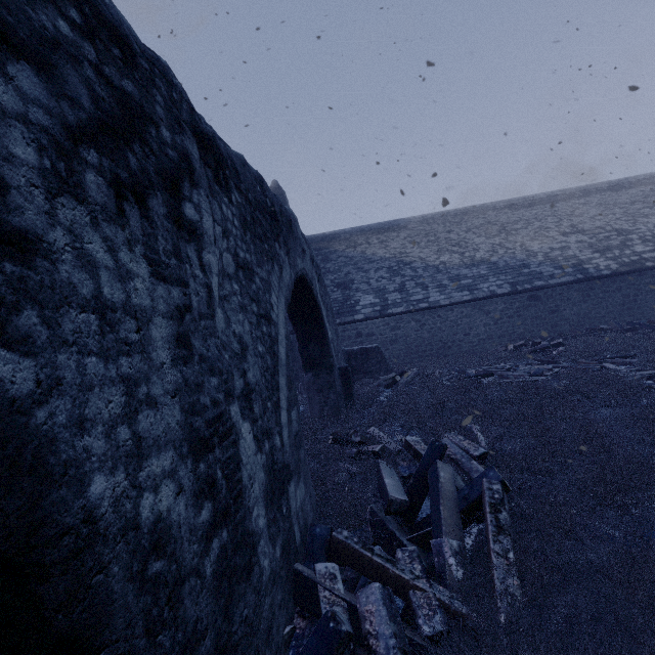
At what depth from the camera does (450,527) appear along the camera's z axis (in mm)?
3117

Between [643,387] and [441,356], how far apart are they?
9.10m

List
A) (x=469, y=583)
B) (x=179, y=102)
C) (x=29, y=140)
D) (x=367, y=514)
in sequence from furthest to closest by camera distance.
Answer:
(x=367, y=514) > (x=469, y=583) > (x=179, y=102) > (x=29, y=140)

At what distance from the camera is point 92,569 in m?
0.90

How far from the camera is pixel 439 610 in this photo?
7.66 feet

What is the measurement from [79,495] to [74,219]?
0.87 meters

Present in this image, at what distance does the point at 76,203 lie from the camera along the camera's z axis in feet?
3.67

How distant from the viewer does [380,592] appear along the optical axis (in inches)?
94.0

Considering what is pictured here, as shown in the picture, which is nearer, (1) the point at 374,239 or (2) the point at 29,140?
(2) the point at 29,140

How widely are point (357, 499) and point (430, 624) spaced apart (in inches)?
79.1

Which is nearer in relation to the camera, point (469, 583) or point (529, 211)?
point (469, 583)

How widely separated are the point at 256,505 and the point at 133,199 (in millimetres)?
1900

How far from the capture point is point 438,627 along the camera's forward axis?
2.22 metres

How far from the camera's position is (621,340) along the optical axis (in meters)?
11.8

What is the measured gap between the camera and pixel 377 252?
1927 centimetres

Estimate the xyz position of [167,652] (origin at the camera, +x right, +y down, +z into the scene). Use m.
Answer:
(-0.54, 1.09, 1.10)

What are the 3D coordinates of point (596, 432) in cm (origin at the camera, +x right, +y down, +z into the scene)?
(393, 153, 479)

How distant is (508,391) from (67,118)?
820 centimetres

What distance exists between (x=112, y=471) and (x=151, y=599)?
1.50 feet

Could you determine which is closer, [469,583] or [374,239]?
[469,583]

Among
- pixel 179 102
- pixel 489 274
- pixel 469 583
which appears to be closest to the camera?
pixel 179 102

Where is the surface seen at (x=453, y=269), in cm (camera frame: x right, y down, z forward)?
(655, -300, 1698)

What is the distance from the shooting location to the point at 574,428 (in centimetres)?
500
